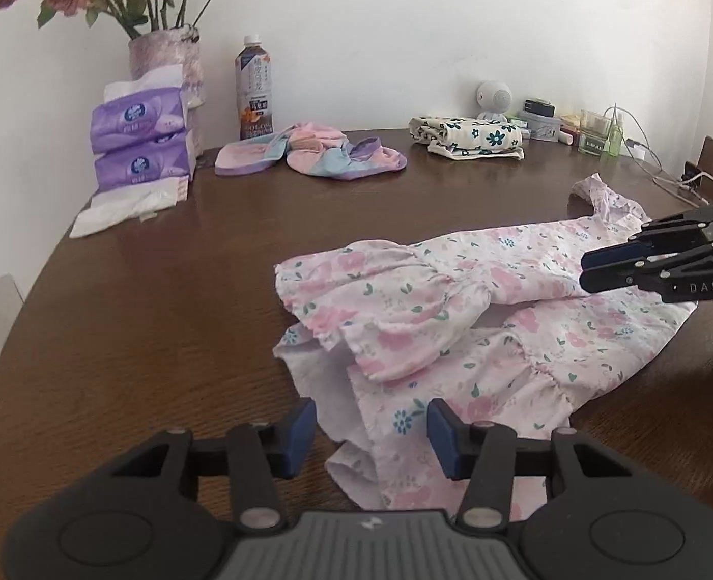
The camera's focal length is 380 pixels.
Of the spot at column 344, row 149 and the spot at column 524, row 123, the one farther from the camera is the spot at column 524, row 123.
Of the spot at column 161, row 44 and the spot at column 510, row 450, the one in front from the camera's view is the spot at column 510, row 450.
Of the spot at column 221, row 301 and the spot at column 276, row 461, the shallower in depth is the spot at column 276, row 461.
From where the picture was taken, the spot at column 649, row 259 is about 212 mm away.
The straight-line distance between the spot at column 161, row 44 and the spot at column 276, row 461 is 624 mm.
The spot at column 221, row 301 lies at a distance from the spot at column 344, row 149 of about 372 mm.
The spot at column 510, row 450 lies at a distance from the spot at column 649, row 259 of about 227 mm.
